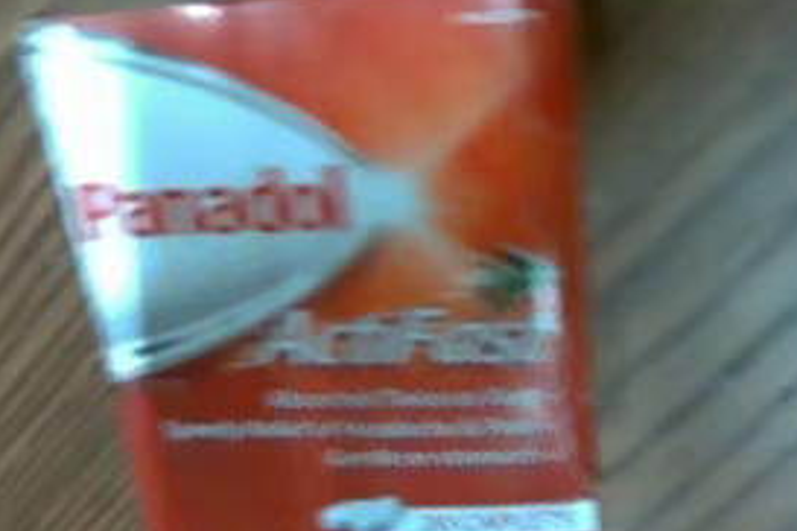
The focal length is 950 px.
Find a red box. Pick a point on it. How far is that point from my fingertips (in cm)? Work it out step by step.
Where the fingertips would meet: pixel (404, 481), depth ≈ 9.5 cm
Red box: pixel (331, 284), depth ≈ 12.7 cm
Forward = object depth − fingertip depth = 12.7 − 9.5 = 3.2 cm
Right of the fingertips ≈ -1.0 cm
Down from the fingertips ≈ -1.5 cm
Straight-line distance = √(forward² + right² + down²) = √(3.2² + (-1.0)² + (-1.5)²) = 3.7 cm
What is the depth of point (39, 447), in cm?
18.2
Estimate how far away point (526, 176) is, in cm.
11.8
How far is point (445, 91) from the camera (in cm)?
11.6
